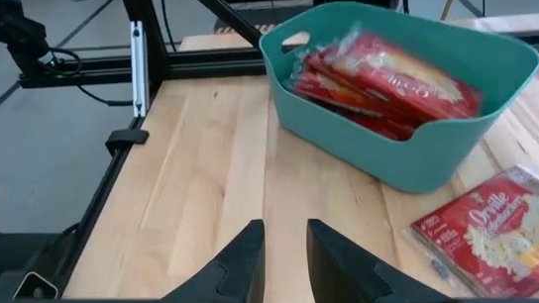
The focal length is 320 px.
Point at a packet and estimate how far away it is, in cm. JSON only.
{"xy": [499, 234], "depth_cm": 30.3}
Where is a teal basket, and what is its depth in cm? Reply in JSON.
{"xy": [488, 59], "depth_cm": 35.6}
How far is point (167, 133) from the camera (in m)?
0.478
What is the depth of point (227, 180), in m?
0.401
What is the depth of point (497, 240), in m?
0.299
